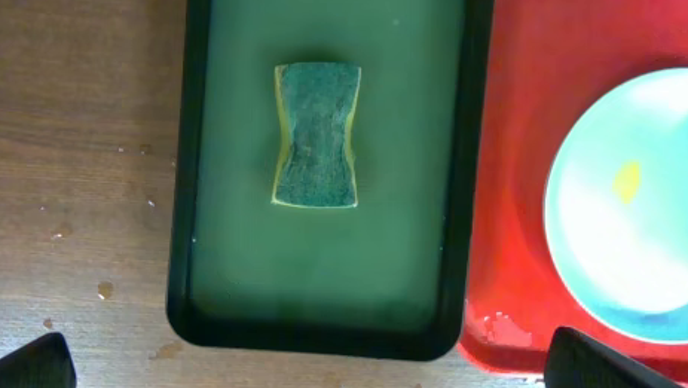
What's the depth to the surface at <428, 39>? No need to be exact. approx. 33 centimeters
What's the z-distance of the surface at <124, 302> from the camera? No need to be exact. approx. 33 centimeters
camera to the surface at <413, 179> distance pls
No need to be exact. approx. 34 centimeters
